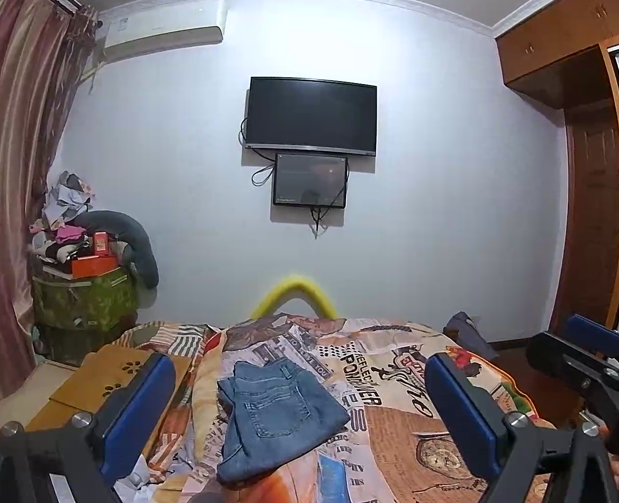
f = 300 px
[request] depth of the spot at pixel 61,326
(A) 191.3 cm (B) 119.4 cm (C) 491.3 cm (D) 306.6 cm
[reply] (B)
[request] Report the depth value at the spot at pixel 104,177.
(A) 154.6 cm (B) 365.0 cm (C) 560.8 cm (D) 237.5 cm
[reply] (A)
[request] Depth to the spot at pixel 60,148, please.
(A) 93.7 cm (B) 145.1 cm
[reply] (B)
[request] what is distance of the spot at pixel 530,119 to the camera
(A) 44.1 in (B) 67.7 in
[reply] (B)
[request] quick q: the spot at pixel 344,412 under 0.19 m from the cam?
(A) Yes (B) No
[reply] (B)
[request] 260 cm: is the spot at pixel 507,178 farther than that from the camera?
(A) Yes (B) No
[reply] (B)
